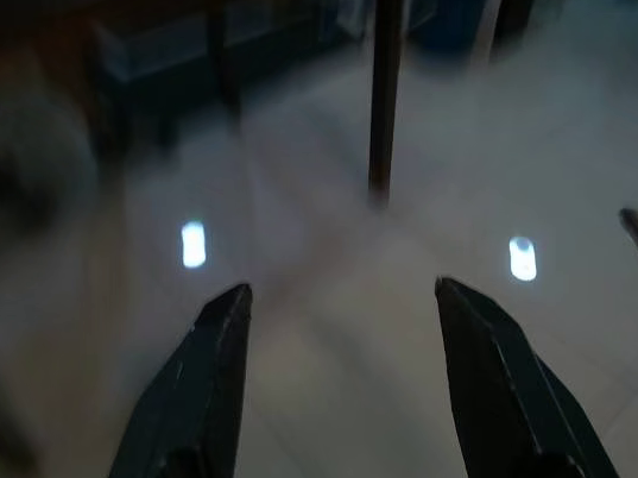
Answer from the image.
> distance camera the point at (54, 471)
30.7 in
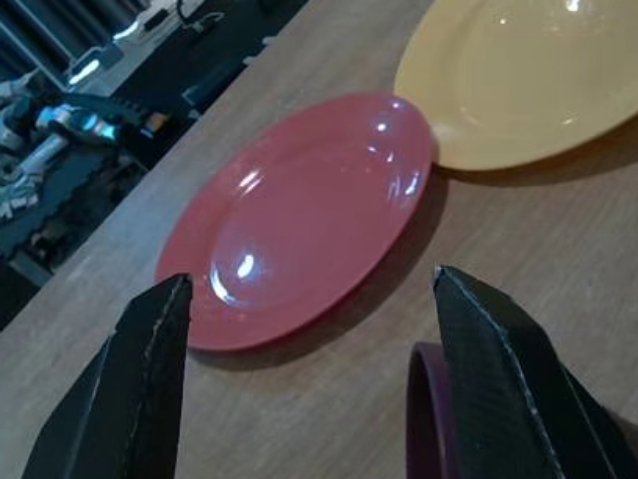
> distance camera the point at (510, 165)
12.6 in
